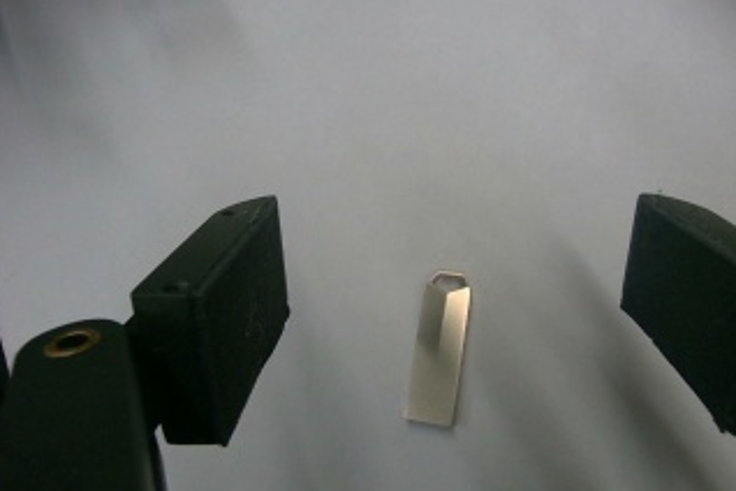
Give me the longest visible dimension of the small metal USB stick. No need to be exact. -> Maybe 4 centimeters.
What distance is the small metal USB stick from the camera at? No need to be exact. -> The camera is 13 centimeters from the small metal USB stick.
